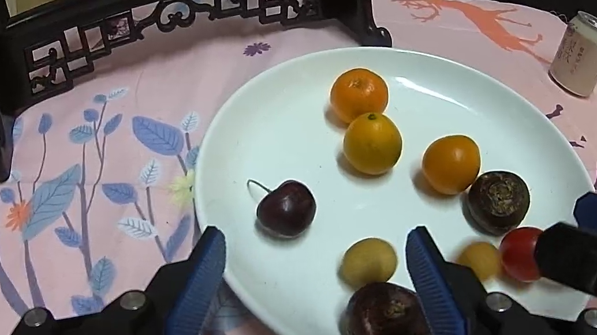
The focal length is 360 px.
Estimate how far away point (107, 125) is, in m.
0.241
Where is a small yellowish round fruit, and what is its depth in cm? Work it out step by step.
Location: (370, 259)
Edges: (339, 268), (396, 255)
Apparent span = √((396 − 339)² + (268 − 255)²) = 58 px
Real span ≈ 2.7 cm
Distance from the camera = focal length × real span ÷ apparent span = 360 × 2.7 ÷ 58 = 16.8 cm
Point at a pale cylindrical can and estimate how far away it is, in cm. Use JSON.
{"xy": [585, 49], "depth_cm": 30.2}
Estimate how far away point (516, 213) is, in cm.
18.0
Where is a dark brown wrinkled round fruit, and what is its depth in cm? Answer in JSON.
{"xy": [498, 197], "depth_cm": 18.6}
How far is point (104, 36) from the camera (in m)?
0.263
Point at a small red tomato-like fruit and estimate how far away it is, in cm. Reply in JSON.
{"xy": [517, 247], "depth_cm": 15.9}
